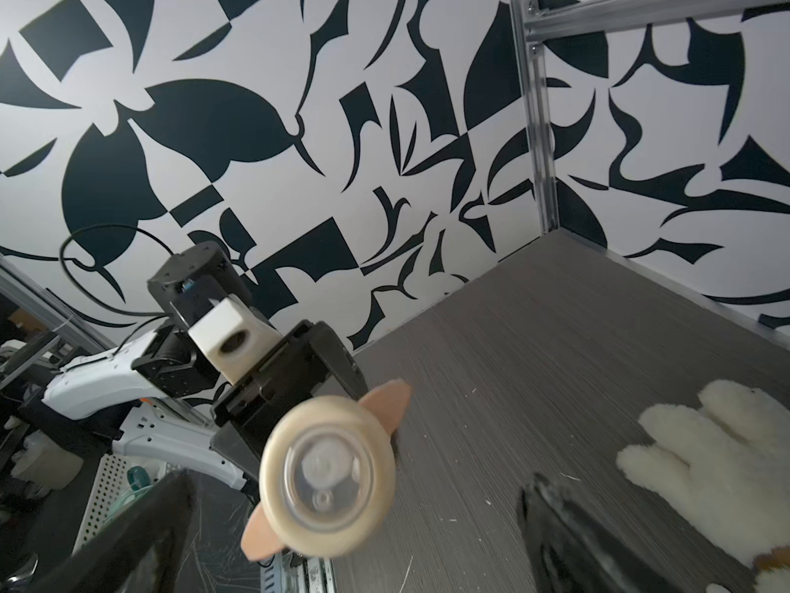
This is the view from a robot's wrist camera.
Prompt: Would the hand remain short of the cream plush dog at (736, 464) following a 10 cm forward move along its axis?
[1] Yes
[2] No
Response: [1] Yes

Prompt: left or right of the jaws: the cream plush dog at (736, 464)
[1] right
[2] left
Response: [1] right

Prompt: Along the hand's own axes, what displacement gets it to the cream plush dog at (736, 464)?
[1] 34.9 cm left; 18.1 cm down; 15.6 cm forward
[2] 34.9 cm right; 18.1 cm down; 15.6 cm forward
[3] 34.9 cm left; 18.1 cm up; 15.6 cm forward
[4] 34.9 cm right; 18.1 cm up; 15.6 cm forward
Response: [2] 34.9 cm right; 18.1 cm down; 15.6 cm forward

